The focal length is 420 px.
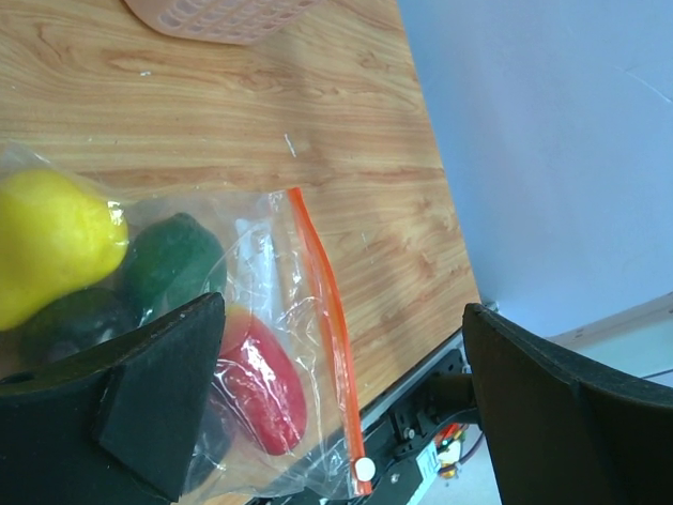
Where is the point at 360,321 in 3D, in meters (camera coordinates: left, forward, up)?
(-0.027, 0.479, -0.079)

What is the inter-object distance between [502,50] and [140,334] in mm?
782

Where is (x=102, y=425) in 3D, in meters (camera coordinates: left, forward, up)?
(0.043, 0.077, -0.032)

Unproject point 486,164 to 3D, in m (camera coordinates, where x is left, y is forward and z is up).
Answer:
(-0.275, 0.761, 0.162)

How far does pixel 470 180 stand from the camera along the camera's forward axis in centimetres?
78.5

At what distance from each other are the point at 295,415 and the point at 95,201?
19.5 cm

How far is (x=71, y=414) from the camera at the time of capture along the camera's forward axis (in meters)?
0.068

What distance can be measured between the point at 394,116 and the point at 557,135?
280mm

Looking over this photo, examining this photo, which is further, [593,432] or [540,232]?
[540,232]

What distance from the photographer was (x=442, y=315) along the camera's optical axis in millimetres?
631

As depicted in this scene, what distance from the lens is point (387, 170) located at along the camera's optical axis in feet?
1.961

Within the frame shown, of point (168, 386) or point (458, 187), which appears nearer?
point (168, 386)

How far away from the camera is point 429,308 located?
23.88 inches

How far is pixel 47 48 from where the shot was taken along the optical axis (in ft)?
0.945

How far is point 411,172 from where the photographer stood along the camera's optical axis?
0.648 metres

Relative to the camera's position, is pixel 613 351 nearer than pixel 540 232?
Yes

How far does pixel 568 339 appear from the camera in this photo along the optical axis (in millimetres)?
421

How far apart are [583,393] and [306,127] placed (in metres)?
0.447

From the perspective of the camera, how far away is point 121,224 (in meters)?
0.246

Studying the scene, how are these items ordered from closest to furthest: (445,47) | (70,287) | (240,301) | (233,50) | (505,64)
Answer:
(70,287) → (240,301) → (233,50) → (505,64) → (445,47)

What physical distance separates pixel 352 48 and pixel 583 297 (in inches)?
21.89

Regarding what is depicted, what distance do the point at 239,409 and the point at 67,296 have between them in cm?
12.7

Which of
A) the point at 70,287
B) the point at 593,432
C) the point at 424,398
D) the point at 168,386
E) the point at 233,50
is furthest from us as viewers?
the point at 424,398
